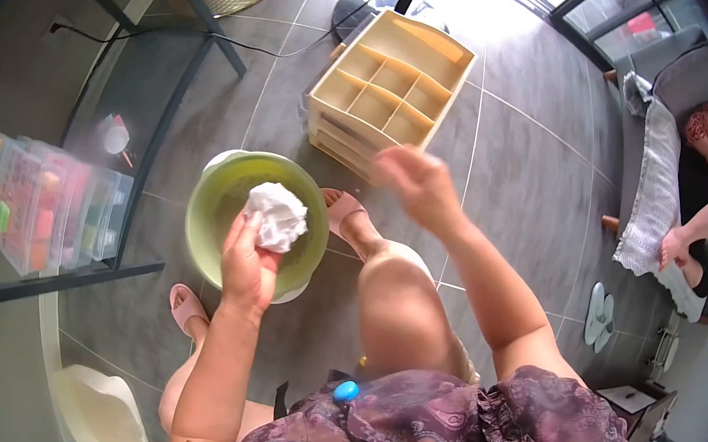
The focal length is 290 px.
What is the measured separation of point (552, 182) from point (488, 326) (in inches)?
29.52

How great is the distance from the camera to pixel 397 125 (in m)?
0.461

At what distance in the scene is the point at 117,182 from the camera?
390mm

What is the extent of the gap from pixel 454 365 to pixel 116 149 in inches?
26.77

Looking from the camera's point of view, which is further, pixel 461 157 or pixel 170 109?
pixel 461 157

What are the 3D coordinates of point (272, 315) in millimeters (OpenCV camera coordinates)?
(-206, 242, 691)

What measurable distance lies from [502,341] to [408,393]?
0.467 feet

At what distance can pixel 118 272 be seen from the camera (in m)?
0.459

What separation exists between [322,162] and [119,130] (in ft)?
1.598

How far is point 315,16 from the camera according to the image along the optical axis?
0.677 m

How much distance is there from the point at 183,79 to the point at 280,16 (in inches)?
16.13

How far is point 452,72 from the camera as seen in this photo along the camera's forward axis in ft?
1.600

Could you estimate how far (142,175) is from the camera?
0.455m

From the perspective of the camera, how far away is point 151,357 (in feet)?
2.037

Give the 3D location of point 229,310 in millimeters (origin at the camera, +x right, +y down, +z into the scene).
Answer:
(-124, 90, 261)

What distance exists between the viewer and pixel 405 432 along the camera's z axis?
7.30 inches

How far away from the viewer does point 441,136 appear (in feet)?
2.442

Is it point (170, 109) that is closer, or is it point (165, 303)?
point (170, 109)

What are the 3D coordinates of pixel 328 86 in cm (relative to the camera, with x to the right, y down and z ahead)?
(-3.7, -22.2, 43.8)

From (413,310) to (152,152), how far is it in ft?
1.762
